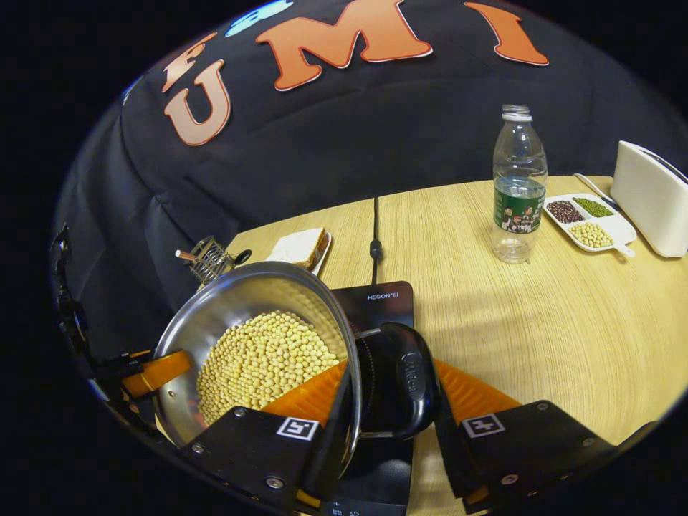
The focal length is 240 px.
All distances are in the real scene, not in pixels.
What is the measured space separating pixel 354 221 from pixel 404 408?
1.359 ft

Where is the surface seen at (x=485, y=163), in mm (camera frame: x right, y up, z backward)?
(326, 264, -430)

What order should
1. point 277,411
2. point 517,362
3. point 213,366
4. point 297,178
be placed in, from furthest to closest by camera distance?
point 297,178, point 213,366, point 517,362, point 277,411

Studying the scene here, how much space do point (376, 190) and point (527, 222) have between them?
40.3 centimetres

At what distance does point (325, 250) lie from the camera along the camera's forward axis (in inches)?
15.13

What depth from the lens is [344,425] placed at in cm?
7.7

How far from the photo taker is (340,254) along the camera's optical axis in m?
0.391

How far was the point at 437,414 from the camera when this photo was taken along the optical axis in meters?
0.075

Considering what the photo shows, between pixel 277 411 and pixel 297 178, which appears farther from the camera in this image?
pixel 297 178

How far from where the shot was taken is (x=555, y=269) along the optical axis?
7.78 inches

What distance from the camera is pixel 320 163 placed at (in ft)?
1.640

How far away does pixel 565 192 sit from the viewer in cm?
28.1

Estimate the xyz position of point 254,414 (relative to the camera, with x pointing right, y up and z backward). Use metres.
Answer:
(-0.041, -0.070, -0.067)

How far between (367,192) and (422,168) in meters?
0.152

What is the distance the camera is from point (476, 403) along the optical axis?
0.226ft

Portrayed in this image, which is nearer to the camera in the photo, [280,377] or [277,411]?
[277,411]

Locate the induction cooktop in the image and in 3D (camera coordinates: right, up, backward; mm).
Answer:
(380, 301), at (37, -50, -228)

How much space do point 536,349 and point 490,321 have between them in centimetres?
6.5
